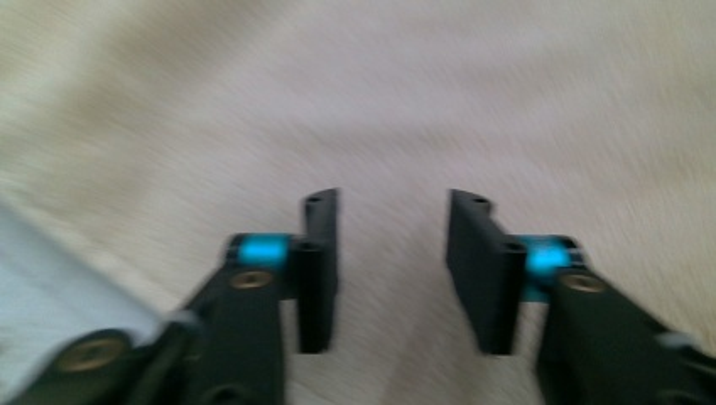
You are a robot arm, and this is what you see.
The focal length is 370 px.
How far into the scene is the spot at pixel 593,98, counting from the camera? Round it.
7 inches
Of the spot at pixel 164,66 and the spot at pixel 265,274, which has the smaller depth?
The spot at pixel 265,274
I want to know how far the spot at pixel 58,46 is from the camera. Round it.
7 inches
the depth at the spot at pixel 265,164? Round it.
6 inches
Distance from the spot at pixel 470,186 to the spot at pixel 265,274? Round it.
4 inches
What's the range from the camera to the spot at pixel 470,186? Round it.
6 inches
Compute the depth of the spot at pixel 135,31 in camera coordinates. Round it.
7 inches
